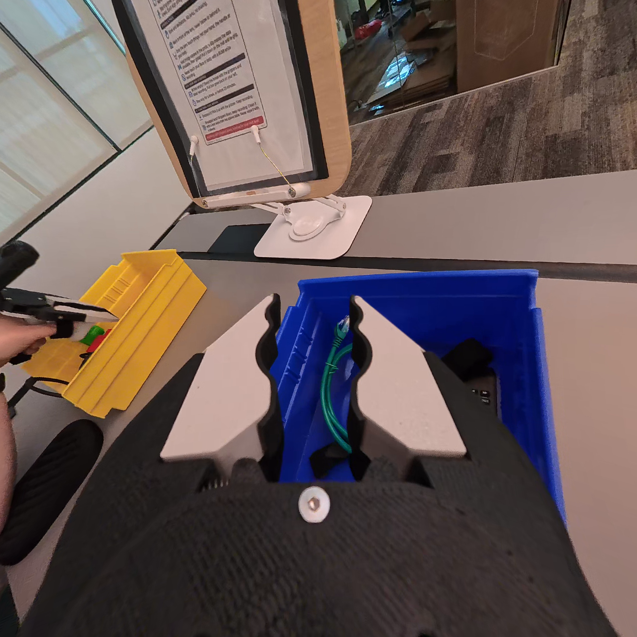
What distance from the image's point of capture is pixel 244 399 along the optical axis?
0.076 metres

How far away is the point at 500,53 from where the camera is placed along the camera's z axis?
5.919 feet

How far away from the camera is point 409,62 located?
248.6cm

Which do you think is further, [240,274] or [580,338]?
[240,274]

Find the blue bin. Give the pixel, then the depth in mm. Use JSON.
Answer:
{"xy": [431, 293], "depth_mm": 247}

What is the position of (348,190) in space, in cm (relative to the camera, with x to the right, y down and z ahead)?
(22.2, -93.1, 195.1)

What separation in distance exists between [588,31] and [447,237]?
9.505 feet

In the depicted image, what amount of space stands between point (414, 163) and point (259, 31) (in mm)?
1849

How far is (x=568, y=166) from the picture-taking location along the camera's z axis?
126.7 cm

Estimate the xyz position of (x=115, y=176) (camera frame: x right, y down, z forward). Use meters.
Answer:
(-1.901, -1.333, 2.500)

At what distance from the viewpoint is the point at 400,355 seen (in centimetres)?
9.2

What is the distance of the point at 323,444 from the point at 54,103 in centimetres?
338.8

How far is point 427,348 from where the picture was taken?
0.299 meters

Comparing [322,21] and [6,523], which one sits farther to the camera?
[6,523]

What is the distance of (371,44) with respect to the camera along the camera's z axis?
13.311ft

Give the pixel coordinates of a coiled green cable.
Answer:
(327,389)

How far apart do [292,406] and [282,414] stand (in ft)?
0.042

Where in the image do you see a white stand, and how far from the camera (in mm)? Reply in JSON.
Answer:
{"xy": [317, 227], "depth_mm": 510}

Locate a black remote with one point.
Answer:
(486, 392)

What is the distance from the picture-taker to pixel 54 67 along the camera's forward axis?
2.129m

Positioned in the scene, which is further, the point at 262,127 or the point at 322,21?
the point at 262,127
